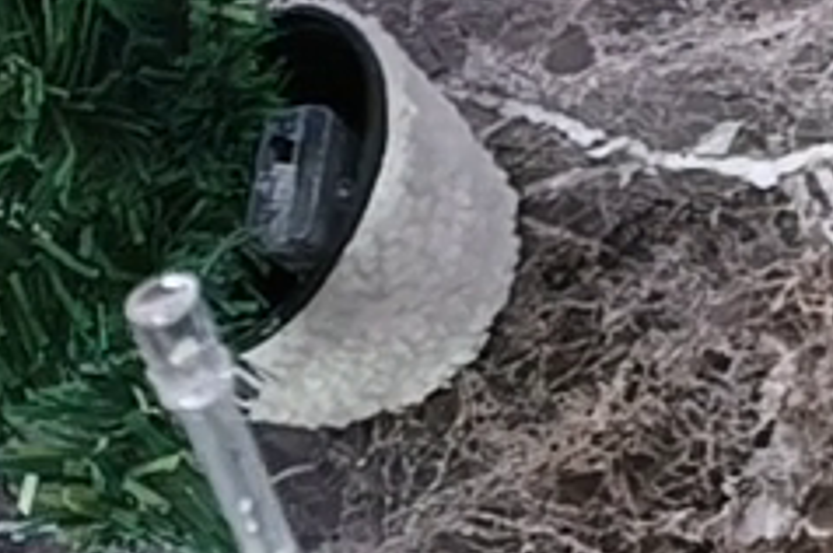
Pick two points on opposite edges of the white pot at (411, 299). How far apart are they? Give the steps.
Actual size: about 8.9 cm
Opposite edges: (360, 419), (425, 79)
Apparent size = sqrt((425 - 360)^2 + (419 - 79)^2) = 346 px
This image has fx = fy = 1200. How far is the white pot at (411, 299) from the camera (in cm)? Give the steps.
Distance = focal length * actual size / apparent size = 1200 * 8.9 / 346 = 30.9 cm
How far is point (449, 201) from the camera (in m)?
0.286
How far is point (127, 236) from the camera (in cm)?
24.4
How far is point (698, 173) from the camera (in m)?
0.295
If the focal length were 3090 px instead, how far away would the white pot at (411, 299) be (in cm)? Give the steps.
Distance = focal length * actual size / apparent size = 3090 * 8.9 / 346 = 79.5 cm
